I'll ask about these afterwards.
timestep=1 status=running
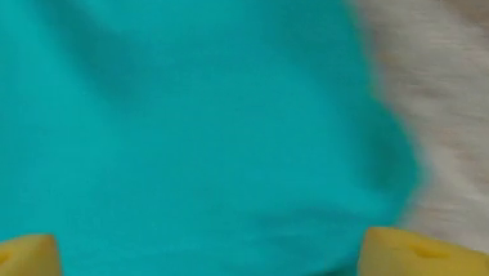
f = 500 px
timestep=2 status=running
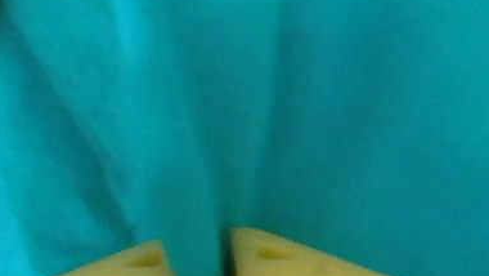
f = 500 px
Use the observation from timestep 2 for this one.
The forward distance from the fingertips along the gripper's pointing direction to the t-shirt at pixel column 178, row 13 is 0.026 m.
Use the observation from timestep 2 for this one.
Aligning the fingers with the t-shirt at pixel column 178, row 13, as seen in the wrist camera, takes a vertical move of 0.038 m up.
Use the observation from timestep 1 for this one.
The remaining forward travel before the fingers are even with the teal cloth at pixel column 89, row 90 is 0.139 m.
